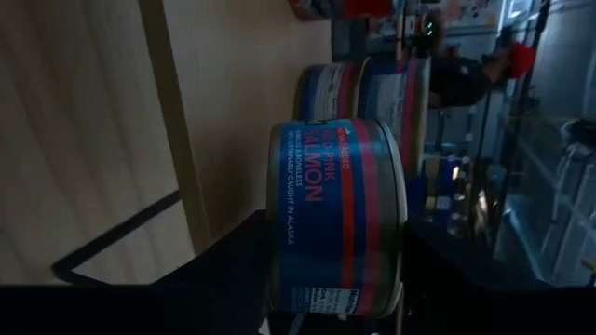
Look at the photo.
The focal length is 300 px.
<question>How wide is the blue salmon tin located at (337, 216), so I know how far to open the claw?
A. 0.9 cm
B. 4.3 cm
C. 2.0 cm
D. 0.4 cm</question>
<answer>B. 4.3 cm</answer>
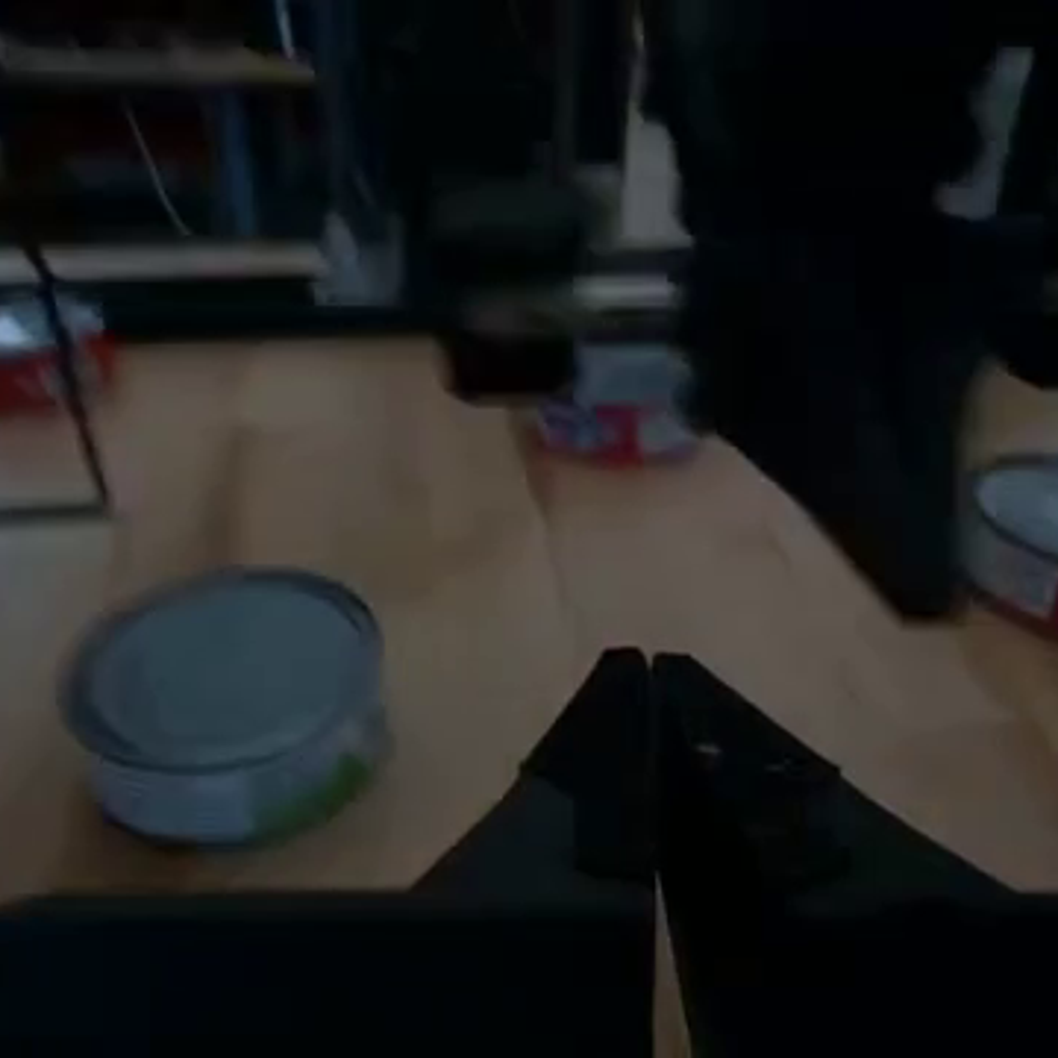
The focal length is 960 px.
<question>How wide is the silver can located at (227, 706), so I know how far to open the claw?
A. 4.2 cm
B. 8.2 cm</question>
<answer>B. 8.2 cm</answer>
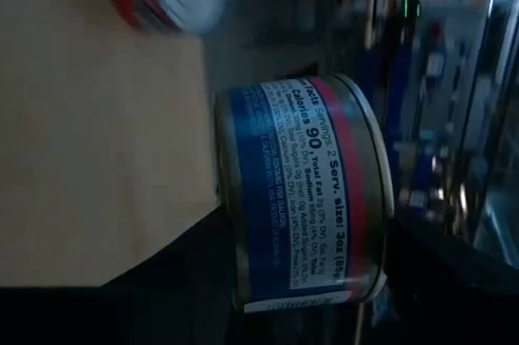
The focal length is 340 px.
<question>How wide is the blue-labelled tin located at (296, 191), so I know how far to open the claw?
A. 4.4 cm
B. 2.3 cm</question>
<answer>A. 4.4 cm</answer>
